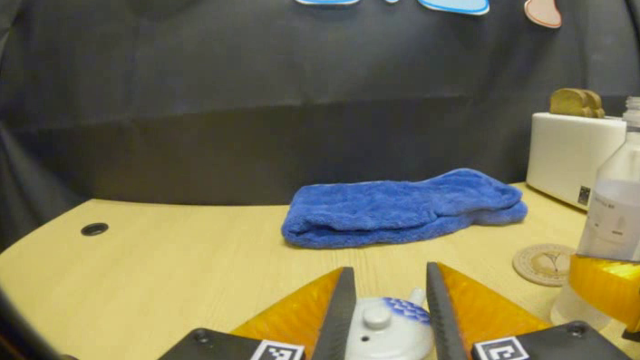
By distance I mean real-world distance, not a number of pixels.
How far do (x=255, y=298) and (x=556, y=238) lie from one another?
1.191ft

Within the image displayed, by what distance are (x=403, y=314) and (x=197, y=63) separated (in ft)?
1.631

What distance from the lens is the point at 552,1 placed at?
1.205 ft

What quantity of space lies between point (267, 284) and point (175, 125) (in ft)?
1.156

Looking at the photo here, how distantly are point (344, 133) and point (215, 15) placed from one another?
1.099 feet

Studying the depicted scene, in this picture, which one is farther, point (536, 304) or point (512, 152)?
point (512, 152)

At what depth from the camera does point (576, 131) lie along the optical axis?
1.014 feet

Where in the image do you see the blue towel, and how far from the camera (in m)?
(400, 208), 0.386 m

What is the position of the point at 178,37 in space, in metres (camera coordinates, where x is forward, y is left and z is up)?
(0.417, 0.273, 0.268)

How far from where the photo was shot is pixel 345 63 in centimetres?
43.6

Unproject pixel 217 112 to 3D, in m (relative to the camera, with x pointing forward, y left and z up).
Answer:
(0.460, 0.179, 0.121)

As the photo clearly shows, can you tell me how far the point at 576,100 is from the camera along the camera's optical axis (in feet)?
1.018

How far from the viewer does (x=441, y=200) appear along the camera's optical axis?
1.300 feet

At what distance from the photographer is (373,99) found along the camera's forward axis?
1.485 feet

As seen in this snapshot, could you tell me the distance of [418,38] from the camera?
418mm

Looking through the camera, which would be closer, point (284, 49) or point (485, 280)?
point (485, 280)

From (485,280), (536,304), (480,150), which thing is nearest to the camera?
(536,304)

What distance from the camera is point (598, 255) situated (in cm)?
10.9
